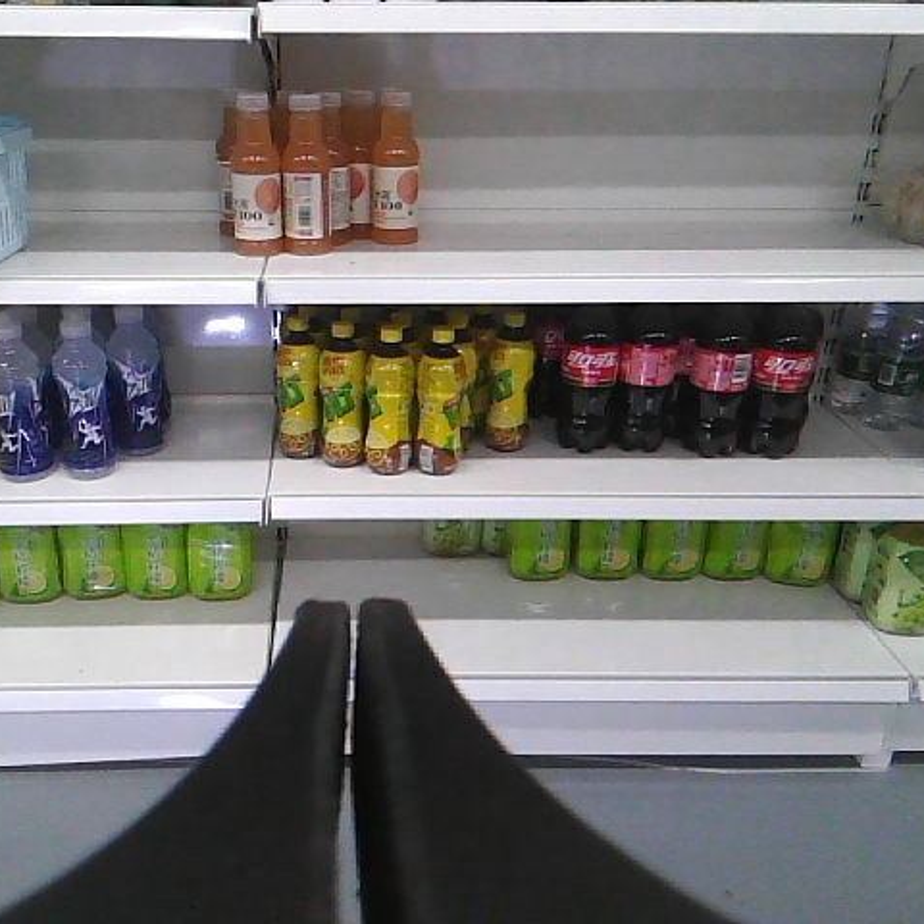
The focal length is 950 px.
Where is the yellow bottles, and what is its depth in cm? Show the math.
Position in the image: (395, 395)
Edge pixels: (388, 474), (392, 324)
Apparent size = √((392 - 388)² + (474 - 324)²) = 150 px
Real size ≈ 20.9 cm
Distance = focal length · real size / apparent size = 950 · 20.9 / 150 = 132.4 cm
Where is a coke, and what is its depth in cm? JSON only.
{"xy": [718, 372], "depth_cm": 132.4}
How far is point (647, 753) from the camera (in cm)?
138.5
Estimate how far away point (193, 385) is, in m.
1.582
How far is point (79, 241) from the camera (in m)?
1.317
